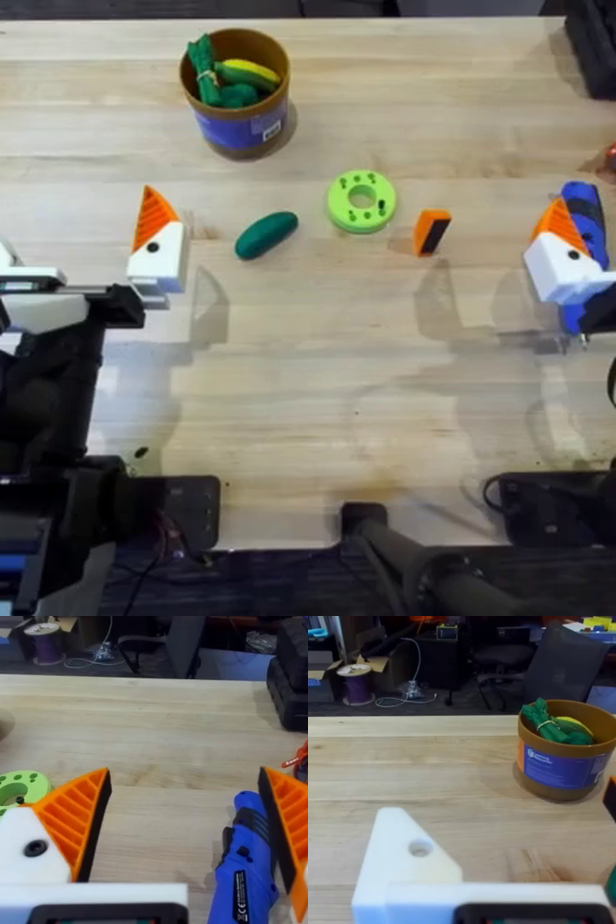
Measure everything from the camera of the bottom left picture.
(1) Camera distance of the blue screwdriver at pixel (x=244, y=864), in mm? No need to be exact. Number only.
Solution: 268
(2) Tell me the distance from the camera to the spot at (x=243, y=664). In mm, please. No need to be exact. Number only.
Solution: 1427
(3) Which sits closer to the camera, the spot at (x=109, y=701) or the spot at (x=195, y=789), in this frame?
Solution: spot at (x=195, y=789)
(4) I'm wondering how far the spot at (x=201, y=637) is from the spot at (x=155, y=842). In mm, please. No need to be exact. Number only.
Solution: 919
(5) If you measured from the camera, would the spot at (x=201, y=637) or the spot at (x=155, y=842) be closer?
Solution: spot at (x=155, y=842)
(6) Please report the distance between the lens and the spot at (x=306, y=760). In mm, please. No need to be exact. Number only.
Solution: 343
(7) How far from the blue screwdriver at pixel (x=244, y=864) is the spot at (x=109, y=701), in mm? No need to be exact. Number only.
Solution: 408
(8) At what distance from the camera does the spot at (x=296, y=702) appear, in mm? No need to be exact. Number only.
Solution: 442
